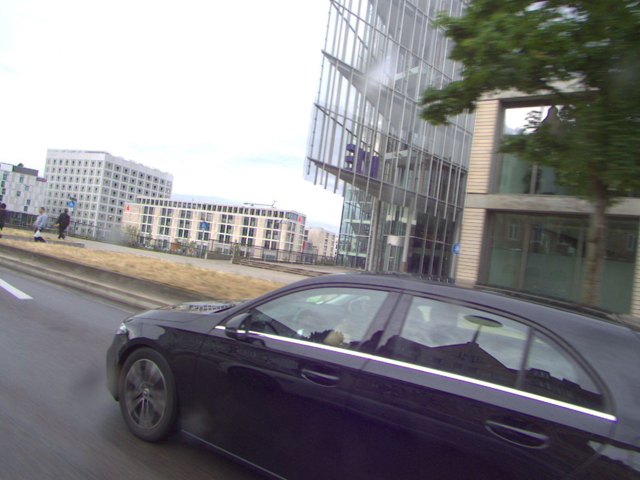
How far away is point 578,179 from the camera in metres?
8.17

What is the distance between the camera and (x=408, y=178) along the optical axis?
33893mm

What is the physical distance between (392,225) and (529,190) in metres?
23.6

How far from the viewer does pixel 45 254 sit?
10.5 m

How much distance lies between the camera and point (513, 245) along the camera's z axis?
581 inches

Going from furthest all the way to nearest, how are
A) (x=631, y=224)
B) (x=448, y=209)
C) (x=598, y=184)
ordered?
1. (x=448, y=209)
2. (x=631, y=224)
3. (x=598, y=184)

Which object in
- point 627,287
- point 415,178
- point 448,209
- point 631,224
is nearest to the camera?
point 627,287

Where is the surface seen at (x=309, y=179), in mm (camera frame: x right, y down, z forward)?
(-729, -4068, 27743)

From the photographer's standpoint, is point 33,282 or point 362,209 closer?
point 33,282

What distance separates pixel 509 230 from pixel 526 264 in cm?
190

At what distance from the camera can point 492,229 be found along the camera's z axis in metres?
13.6

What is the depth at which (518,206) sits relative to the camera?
12882 mm

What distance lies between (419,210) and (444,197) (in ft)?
14.2

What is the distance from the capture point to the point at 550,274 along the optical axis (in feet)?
41.2

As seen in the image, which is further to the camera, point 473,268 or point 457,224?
point 457,224

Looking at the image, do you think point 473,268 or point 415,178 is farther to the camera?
point 415,178

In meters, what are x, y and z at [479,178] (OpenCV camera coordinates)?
(5.50, -2.05, 13.61)

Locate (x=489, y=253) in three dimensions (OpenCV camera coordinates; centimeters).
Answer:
(585, 46, 1353)

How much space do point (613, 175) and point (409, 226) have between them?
2821 centimetres

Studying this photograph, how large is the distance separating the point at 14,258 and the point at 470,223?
13.6m

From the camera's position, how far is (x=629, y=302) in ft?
37.6

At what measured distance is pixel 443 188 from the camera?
38323mm

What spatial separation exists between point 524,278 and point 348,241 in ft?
107
